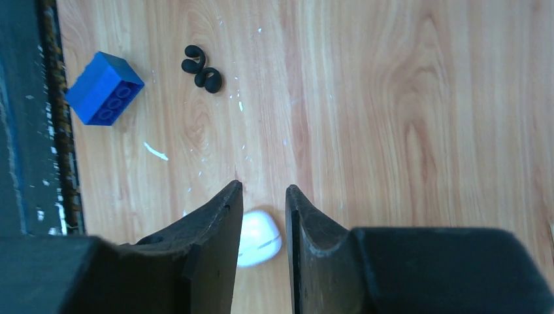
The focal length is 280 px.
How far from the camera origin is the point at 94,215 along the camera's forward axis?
1.064ft

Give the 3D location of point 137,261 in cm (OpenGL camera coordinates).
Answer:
(-2.1, -1.7, -4.4)

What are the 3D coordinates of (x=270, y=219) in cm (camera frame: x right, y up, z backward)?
(-0.4, -5.7, -25.1)

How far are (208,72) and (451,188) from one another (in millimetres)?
233

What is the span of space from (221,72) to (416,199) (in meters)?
0.206

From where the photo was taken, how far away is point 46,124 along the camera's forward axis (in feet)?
1.101

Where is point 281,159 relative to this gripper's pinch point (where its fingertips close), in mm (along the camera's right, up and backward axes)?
(13, 14, -108)

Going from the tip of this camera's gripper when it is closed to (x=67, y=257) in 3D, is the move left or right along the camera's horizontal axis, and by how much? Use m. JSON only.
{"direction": "left", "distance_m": 0.018}

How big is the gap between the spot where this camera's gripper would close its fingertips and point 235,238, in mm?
32

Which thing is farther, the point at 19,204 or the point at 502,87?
the point at 19,204

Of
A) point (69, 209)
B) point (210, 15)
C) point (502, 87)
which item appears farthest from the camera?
point (69, 209)

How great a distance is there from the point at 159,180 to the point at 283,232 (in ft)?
0.462

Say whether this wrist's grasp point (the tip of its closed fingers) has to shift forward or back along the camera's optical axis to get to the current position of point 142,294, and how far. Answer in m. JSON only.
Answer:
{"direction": "back", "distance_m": 0.102}

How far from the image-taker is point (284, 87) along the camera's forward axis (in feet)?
0.826

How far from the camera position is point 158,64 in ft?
0.937

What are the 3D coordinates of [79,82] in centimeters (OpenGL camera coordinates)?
(-19.3, 7.3, -27.5)

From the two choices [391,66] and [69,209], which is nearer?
[391,66]

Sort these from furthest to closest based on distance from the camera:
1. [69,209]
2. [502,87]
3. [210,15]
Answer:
[69,209] → [210,15] → [502,87]

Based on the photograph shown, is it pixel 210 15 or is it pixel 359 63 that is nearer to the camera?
pixel 359 63

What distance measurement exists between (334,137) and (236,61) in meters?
0.115

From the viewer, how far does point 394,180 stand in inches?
9.15

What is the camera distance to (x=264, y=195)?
265 millimetres

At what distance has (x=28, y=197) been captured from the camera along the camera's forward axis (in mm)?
350

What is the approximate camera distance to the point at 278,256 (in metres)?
0.266

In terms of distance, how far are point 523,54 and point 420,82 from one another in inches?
2.74

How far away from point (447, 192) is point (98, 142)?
0.352 meters

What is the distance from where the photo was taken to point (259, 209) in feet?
0.877
